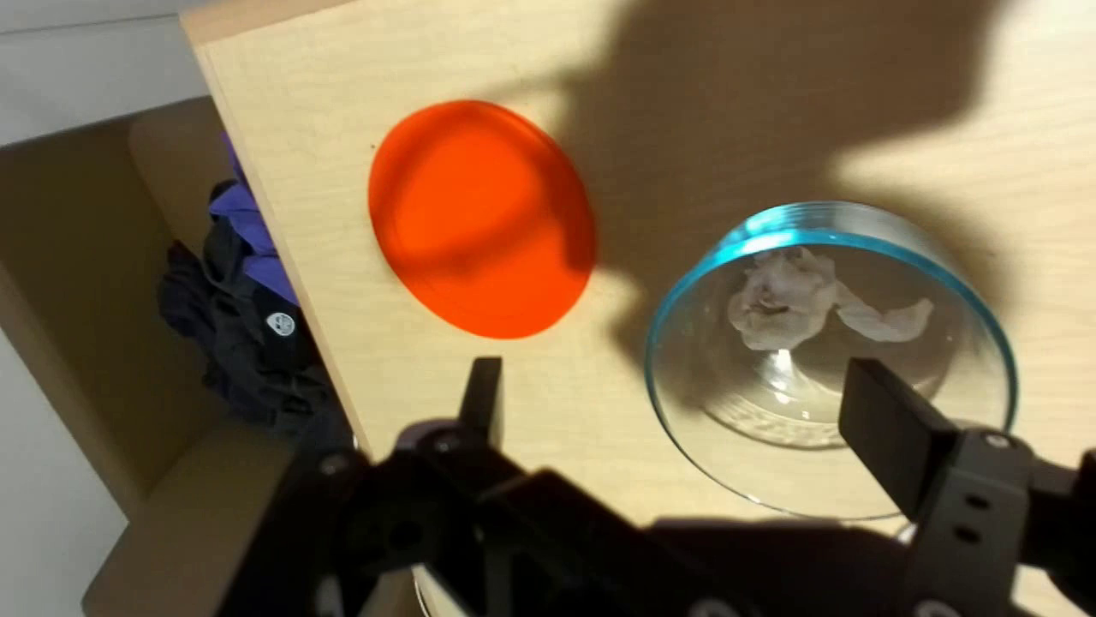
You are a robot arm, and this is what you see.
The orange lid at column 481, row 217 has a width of 6.0 inches.
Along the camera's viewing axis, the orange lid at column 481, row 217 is 15.2 inches out.
